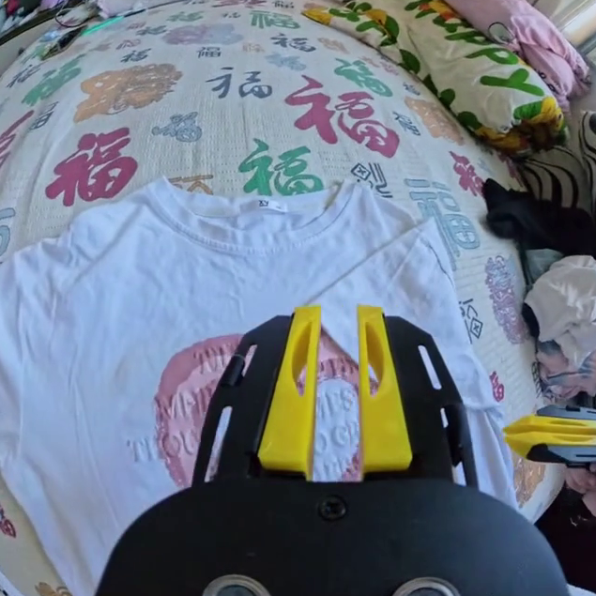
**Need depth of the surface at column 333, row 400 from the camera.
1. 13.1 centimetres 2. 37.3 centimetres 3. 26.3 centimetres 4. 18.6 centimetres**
3. 26.3 centimetres

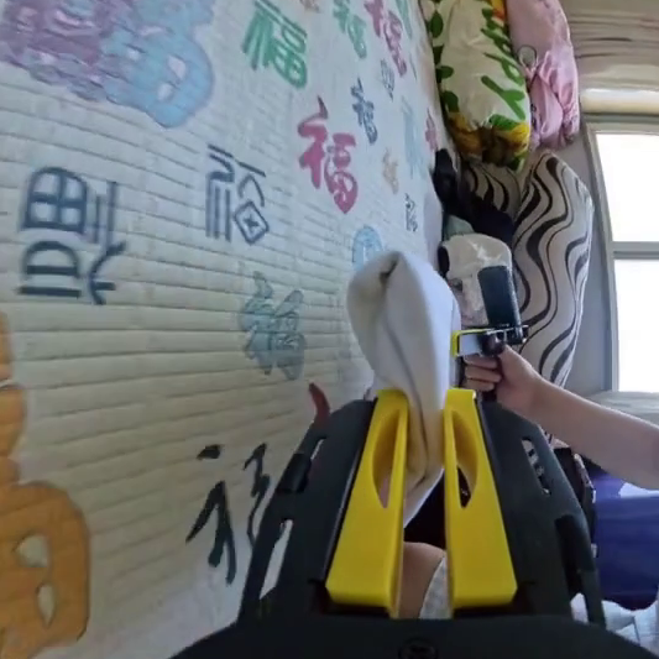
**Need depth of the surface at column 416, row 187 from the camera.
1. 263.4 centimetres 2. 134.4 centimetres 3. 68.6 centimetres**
3. 68.6 centimetres

